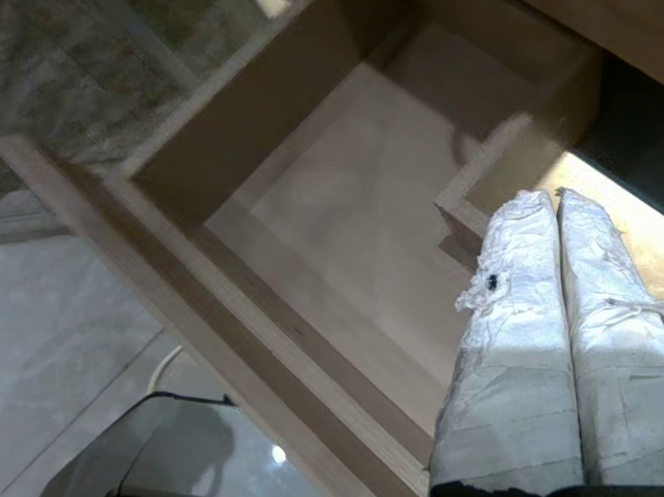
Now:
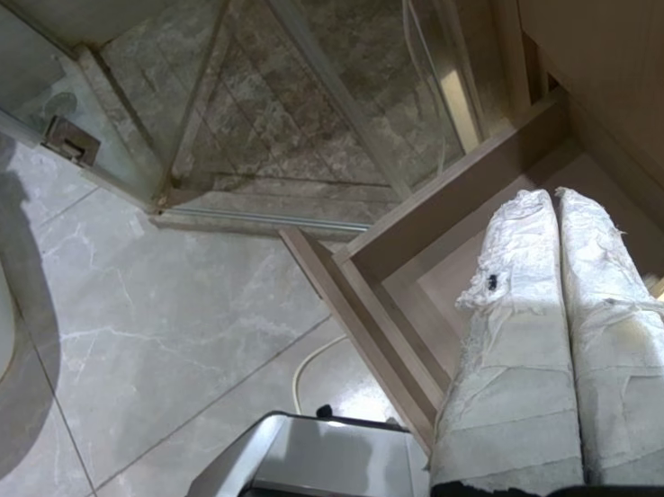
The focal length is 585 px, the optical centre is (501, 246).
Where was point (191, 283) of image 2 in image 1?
[4, 307]
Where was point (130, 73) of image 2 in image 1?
out of view
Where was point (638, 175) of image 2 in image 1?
[491, 11]
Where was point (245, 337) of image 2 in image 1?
[81, 356]
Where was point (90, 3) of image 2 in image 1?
out of view
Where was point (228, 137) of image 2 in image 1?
[31, 127]
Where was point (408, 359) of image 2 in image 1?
[219, 286]
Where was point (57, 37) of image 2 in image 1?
out of view
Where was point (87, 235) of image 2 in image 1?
out of view
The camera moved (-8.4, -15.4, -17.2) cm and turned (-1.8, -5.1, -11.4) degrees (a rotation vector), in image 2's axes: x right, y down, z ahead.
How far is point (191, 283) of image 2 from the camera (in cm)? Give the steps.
Same point in image 1: (4, 307)
Lens distortion: small
Corrected for the turn = (4, 307) rotated by (1.8, 5.1, 11.4) degrees = (87, 197)
Disparity in x = 87 - 191 = -104 px
Pixels from centre = 87 - 501 = -414 px
Depth = (focal length · move right - pixels from centre · move ahead) / disparity = (585 · (-8.4) - (-414) · (-17.2)) / (-104) = (-4914 - 7120.8) / (-104) = -12034.8 / (-104) = 115.7 cm
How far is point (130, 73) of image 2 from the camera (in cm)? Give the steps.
Same point in image 1: out of view, so can't triangulate
Estimated depth ≈ 133.8 cm
